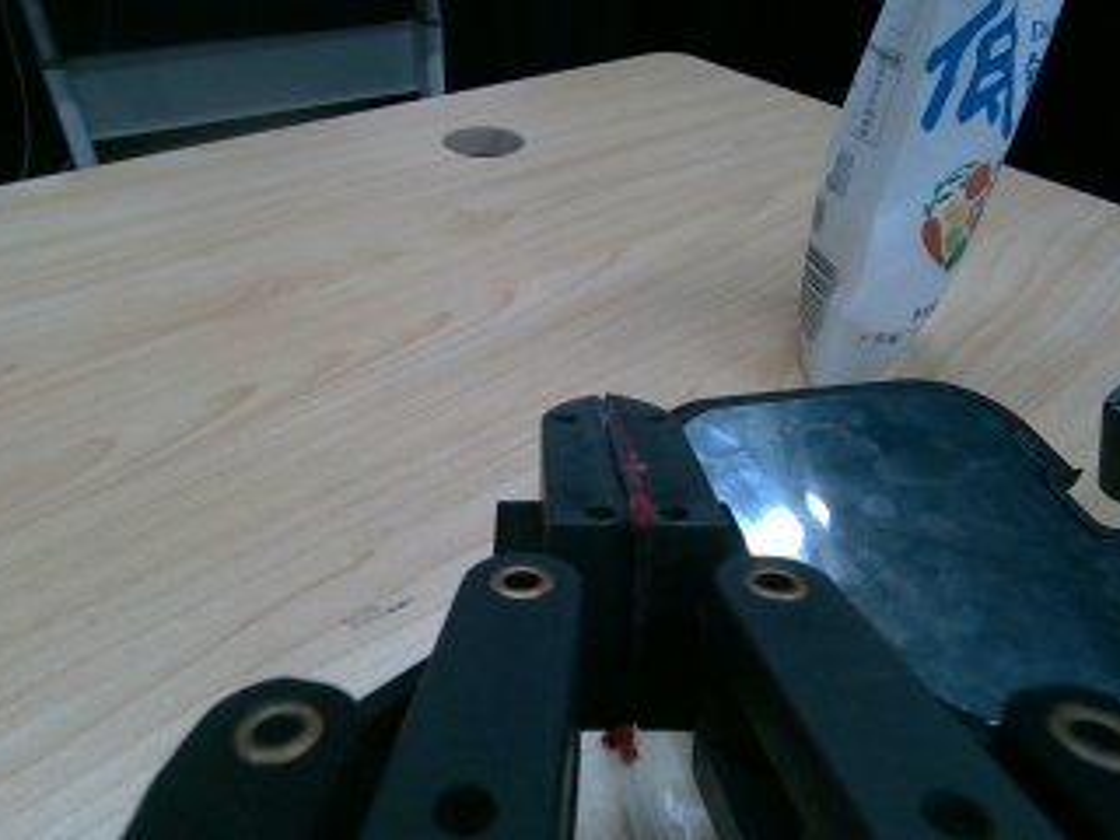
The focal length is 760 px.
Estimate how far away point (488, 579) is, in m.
0.072
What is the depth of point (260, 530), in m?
0.227
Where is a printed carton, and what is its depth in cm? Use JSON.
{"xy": [922, 194], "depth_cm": 24.6}
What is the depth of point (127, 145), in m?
1.429
